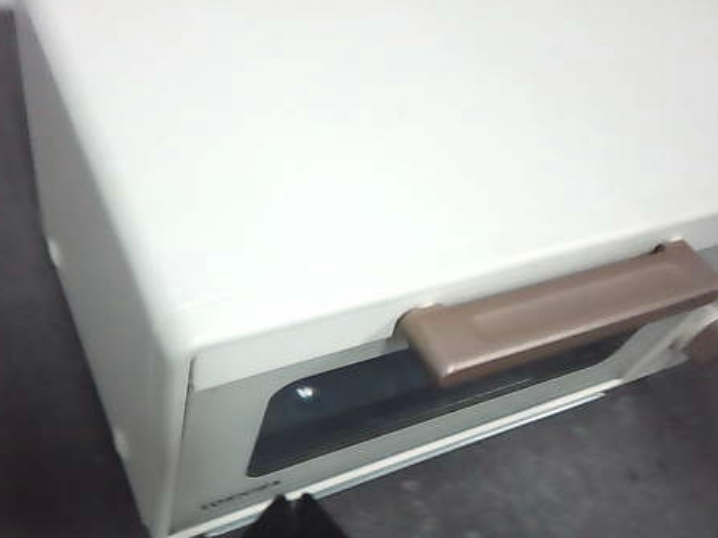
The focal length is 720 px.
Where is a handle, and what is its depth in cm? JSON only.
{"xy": [491, 335], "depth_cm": 24.0}
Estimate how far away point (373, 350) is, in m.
0.26
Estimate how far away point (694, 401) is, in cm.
49.7
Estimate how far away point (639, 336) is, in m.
0.40
